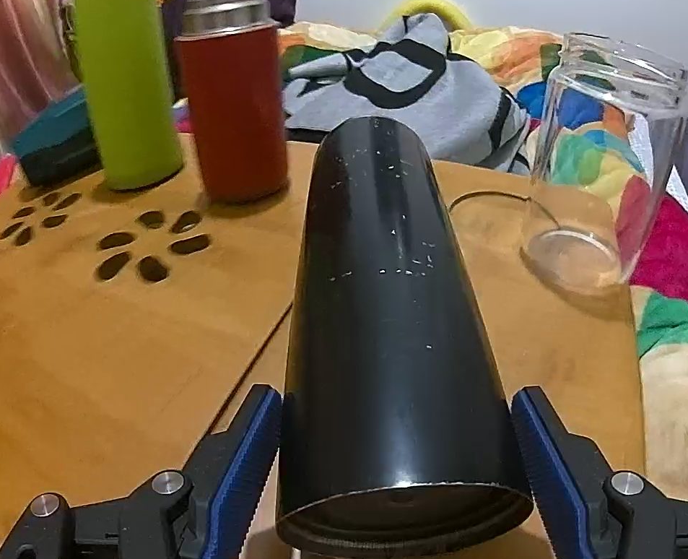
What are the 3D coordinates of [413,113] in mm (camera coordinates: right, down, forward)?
(74, -185, 469)

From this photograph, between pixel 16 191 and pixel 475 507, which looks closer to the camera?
pixel 475 507

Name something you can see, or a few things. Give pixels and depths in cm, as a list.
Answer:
- table (63,326): 19.4 cm
- black cup (395,326): 10.6 cm

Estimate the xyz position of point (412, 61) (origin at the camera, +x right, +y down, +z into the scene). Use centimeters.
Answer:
(8.2, -27.9, 51.7)

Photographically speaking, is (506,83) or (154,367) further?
(506,83)

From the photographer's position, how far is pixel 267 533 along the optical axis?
0.124 metres

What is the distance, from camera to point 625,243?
0.585 feet

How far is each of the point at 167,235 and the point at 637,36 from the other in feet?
5.632

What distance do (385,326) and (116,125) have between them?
26.0 cm

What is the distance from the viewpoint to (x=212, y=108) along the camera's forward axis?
0.755ft

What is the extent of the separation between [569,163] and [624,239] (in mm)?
46

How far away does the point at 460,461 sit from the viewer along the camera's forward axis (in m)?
0.083

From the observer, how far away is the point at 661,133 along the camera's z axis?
0.463 ft

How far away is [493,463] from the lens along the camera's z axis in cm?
8.5

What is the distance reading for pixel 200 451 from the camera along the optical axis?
0.086 meters

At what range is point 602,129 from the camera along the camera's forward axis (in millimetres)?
152

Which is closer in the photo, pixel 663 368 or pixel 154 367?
pixel 154 367

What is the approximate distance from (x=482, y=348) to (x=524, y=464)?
0.105 feet
